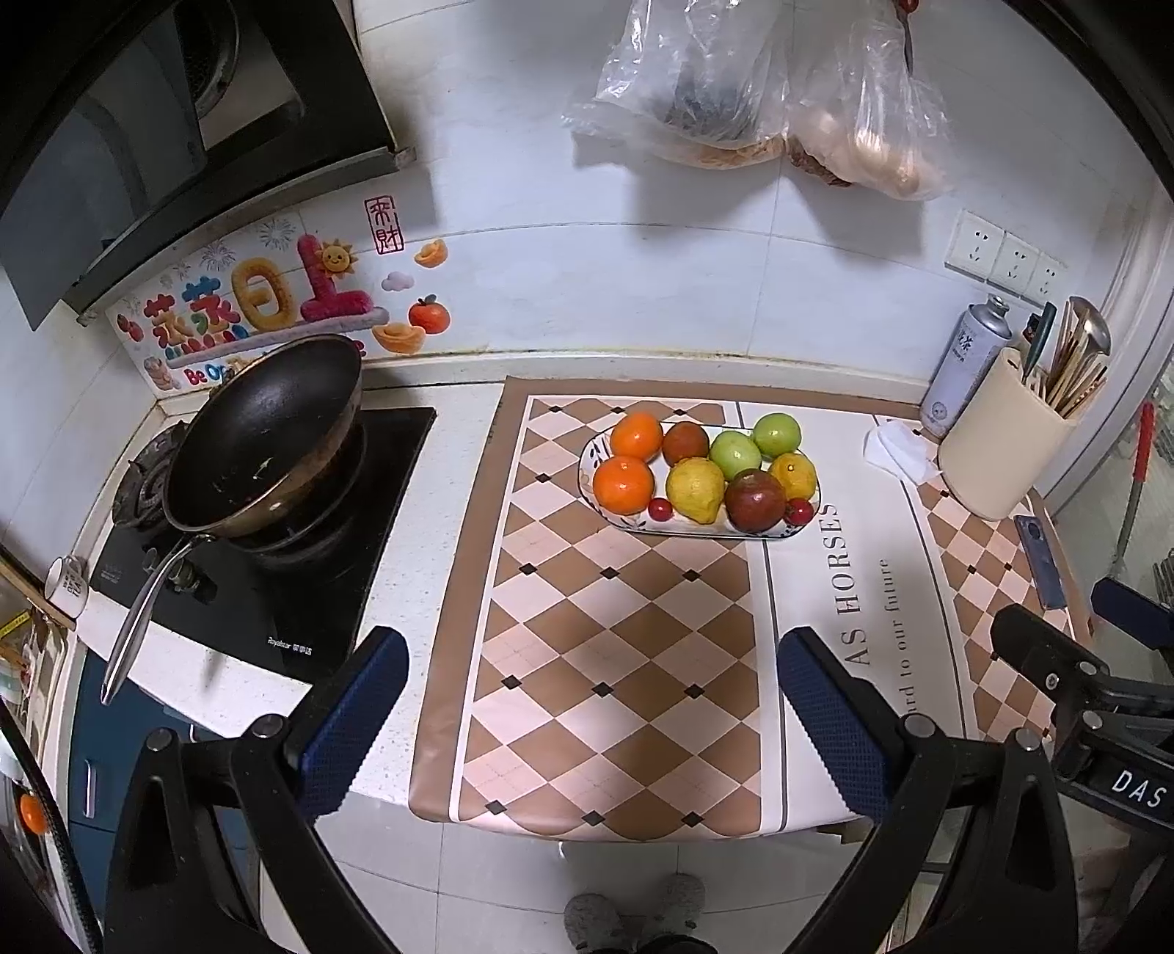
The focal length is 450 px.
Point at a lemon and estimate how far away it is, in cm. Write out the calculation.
Pixel: (695, 485)
Edge pixels: (685, 516), (705, 458)
Size in the image = sqrt((705 - 685)**2 + (516 - 458)**2) = 61 px
True size ~ 6.1 cm
Depth = focal length * true size / size in the image = 450 * 6.1 / 61 = 45.0 cm
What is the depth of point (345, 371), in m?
0.473
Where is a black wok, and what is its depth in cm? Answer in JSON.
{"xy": [271, 432], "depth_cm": 50.5}
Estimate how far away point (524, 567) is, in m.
0.456
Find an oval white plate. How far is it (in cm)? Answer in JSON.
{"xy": [682, 528], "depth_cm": 45.8}
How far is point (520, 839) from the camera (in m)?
0.857
